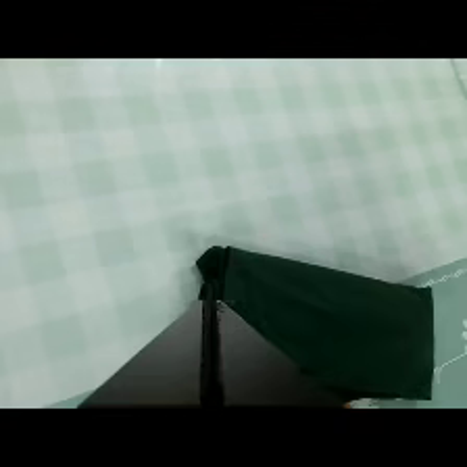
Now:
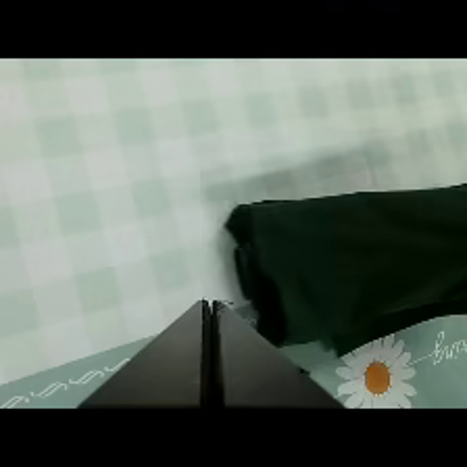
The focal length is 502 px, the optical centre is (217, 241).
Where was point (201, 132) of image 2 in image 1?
[167, 183]
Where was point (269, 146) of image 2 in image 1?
[234, 196]
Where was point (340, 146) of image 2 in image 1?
[301, 196]
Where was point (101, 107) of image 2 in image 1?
[69, 160]
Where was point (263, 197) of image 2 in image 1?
[228, 244]
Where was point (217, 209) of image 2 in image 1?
[184, 257]
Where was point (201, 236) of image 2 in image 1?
[168, 284]
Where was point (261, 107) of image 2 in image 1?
[225, 159]
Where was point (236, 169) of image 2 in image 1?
[202, 218]
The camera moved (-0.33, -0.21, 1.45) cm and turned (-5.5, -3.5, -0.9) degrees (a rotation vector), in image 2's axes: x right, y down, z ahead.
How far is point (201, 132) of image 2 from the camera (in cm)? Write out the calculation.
Match in image 1: (167, 183)
Lens distortion: small
Without the rotation = (167, 183) rotated by (5.5, 3.5, 0.9) degrees = (199, 133)
Disparity in x = 199 - 201 = -2 px, too small to triangulate
Estimated depth ≈ 55.2 cm
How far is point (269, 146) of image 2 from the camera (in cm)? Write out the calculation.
Match in image 1: (234, 196)
Lens distortion: small
Without the rotation = (234, 196) rotated by (5.5, 3.5, 0.9) degrees = (266, 147)
Disparity in x = 266 - 269 = -3 px, too small to triangulate
Estimated depth ≈ 58.4 cm
